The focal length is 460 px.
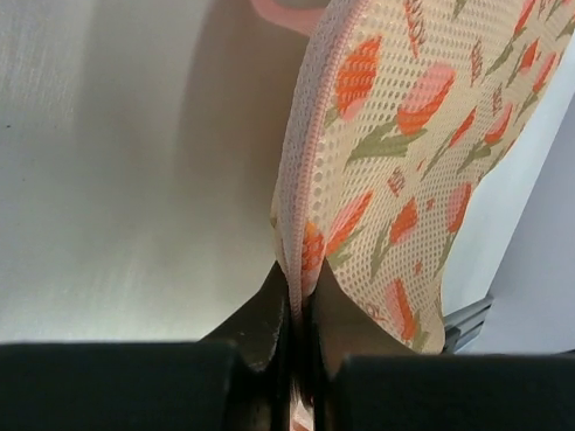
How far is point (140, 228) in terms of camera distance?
5.52 inches

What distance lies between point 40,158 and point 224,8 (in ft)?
0.214

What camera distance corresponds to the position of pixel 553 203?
0.689 meters

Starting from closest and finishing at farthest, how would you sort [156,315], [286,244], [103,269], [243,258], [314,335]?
[314,335] < [286,244] < [103,269] < [156,315] < [243,258]

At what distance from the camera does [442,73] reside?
0.471 ft

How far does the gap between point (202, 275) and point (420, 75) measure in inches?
4.00

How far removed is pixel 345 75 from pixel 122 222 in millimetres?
76

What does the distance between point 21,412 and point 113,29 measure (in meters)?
0.100

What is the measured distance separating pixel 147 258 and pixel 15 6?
79mm

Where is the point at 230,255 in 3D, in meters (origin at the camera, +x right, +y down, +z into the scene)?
(-0.022, 0.015, 0.178)

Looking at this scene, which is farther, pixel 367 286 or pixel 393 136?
pixel 367 286

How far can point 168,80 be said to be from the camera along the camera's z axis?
12.7 cm

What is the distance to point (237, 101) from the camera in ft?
0.491

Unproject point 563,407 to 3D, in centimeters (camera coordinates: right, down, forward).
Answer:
(1.9, 1.3, 3.1)

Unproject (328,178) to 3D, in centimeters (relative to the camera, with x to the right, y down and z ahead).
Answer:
(1.0, -0.9, 10.8)

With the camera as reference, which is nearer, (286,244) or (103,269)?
(286,244)

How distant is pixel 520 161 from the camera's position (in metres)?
0.516

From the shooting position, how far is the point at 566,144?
680 millimetres

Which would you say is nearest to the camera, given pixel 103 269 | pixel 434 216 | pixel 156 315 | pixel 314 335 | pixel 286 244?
pixel 314 335

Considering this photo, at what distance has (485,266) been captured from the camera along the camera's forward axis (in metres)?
0.591

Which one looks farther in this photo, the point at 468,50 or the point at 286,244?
the point at 468,50

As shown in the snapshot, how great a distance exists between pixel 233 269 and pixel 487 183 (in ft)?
1.110

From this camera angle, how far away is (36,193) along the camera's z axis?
0.112 m
